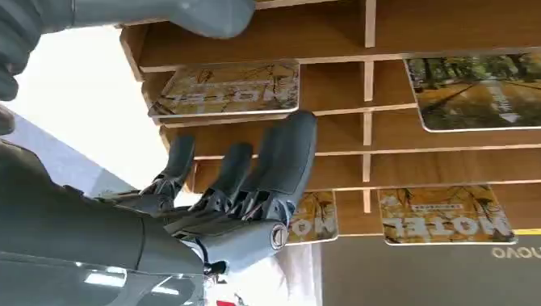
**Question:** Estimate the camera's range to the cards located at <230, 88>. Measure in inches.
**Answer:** 5.2 inches

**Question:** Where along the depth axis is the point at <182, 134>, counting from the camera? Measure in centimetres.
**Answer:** 18.5 centimetres

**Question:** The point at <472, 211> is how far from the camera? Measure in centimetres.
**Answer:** 16.8 centimetres

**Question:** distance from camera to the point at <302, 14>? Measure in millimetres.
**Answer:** 151 millimetres

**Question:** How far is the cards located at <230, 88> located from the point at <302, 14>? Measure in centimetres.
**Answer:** 5.0 centimetres

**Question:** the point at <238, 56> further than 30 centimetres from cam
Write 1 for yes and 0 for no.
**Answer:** 0

